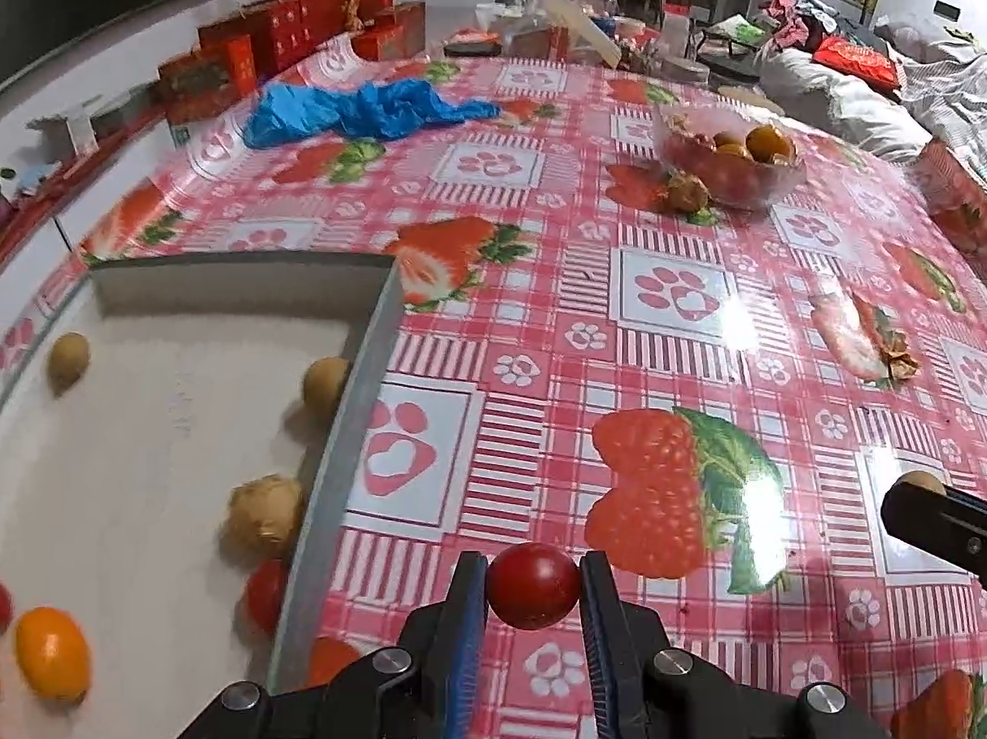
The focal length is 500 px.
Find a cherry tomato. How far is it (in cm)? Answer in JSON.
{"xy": [533, 585], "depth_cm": 11.2}
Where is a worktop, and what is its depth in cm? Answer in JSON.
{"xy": [692, 386], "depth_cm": 22.4}
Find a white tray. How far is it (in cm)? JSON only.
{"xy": [122, 451], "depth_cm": 17.4}
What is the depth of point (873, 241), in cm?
34.1
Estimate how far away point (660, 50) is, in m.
0.673
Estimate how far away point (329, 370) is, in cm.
18.0
